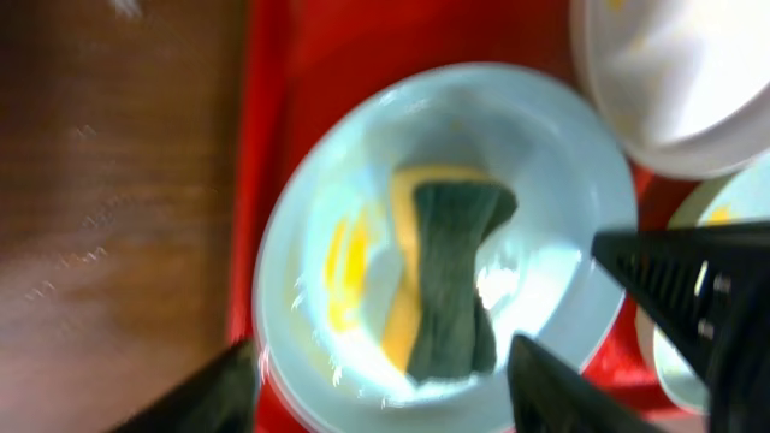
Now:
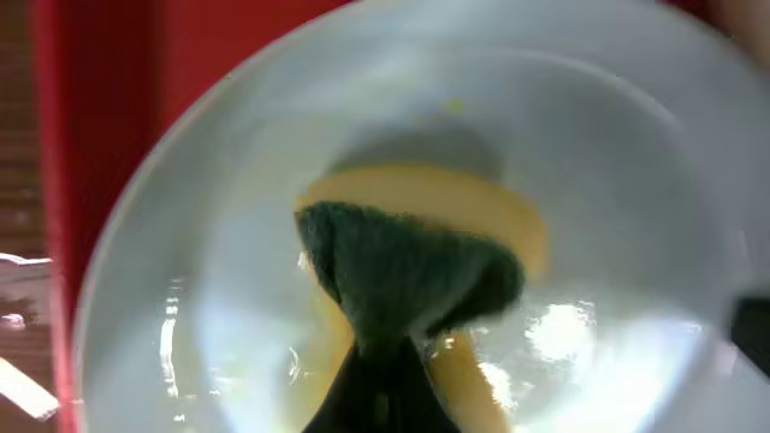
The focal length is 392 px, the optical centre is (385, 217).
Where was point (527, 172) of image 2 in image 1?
[506, 163]
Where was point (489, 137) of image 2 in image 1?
[486, 143]
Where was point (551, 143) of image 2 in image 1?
[520, 147]
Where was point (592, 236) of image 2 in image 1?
[541, 201]
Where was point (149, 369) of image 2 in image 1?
[284, 283]
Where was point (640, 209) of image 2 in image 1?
[567, 186]
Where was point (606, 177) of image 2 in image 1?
[549, 167]
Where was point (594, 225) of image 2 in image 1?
[542, 194]
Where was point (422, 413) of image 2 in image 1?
on the gripper
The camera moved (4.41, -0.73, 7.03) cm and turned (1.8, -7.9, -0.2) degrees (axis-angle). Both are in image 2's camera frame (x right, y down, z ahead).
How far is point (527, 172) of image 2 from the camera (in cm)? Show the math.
Same point in image 1: (506, 163)
Lens distortion: small
With the camera's turn undone = (506, 163) rotated by (-1.8, 7.9, 0.2) degrees = (568, 173)
Parallax in x = 568 - 527 = 41 px
Pixels from centre = 568 - 385 = 183 px
Depth = (focal length * move right - pixels from centre * move ahead) / parallax = (392 * 4.41 - 183 * 7.03) / 41 = (1728.72 - 1286.49) / 41 = 442.23 / 41 = 10.8 cm
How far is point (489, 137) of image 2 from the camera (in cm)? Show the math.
Same point in image 1: (486, 143)
Lens distortion: small
With the camera's turn undone = (486, 143) rotated by (-1.8, 7.9, 0.2) degrees = (546, 153)
Parallax in x = 546 - 489 = 57 px
Pixels from centre = 546 - 385 = 161 px
Depth = (focal length * move right - pixels from centre * move ahead) / parallax = (392 * 4.41 - 161 * 7.03) / 57 = (1728.72 - 1131.83) / 57 = 596.89 / 57 = 10.5 cm
